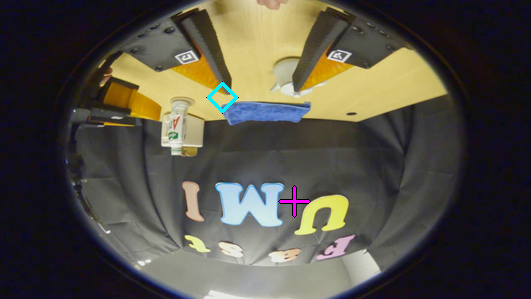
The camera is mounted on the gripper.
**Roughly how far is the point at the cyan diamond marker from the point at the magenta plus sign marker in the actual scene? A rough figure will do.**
approximately 68 cm

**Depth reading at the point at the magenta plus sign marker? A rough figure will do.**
approximately 67 cm

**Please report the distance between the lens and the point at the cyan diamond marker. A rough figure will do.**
approximately 42 cm

